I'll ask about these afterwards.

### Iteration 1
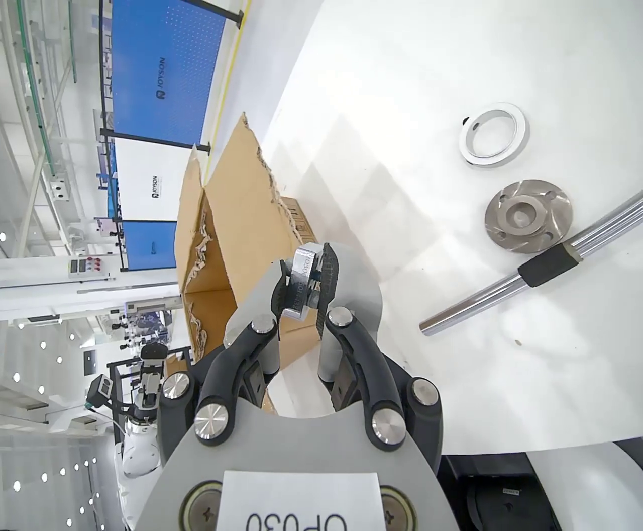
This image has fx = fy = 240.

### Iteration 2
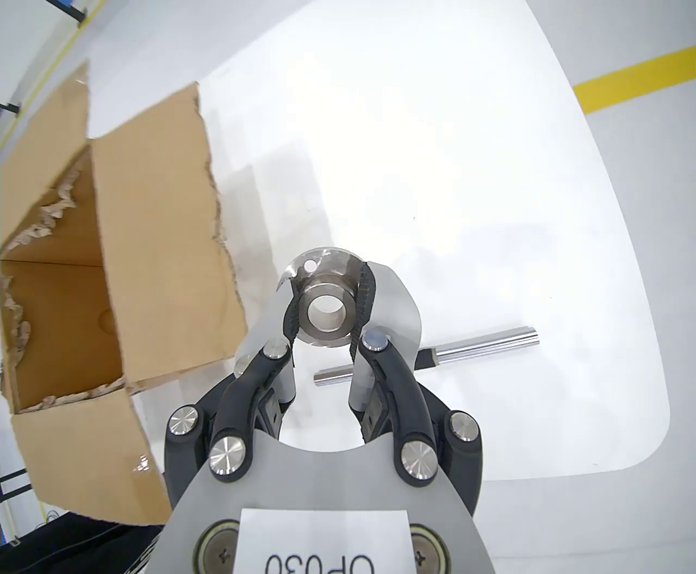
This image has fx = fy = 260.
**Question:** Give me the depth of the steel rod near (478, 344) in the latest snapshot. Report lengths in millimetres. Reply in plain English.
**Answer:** Close to 245 millimeters.

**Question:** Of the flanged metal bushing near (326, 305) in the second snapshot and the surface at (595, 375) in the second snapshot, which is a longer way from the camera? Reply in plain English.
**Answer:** The surface at (595, 375) in the second snapshot, by depth.

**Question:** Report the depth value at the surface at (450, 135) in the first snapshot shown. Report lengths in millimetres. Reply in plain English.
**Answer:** It's 220 millimeters away.

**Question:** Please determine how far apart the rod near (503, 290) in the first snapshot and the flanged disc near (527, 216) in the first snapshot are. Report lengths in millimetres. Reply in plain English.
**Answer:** ~61 millimeters

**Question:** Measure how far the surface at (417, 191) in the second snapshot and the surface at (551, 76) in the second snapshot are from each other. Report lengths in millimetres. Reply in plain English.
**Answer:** roughly 173 millimeters

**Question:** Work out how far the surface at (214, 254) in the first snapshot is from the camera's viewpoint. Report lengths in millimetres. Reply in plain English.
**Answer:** I'd say 463 millimeters.

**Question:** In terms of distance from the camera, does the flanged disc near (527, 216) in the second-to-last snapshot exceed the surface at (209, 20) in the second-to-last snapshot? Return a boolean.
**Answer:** false

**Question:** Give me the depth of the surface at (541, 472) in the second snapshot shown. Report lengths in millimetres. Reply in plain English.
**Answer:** About 222 millimeters.

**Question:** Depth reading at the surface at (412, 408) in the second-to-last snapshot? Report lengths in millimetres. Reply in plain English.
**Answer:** The depth is 65 millimeters.

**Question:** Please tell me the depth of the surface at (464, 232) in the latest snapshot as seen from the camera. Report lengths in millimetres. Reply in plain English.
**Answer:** 256 millimeters or so.

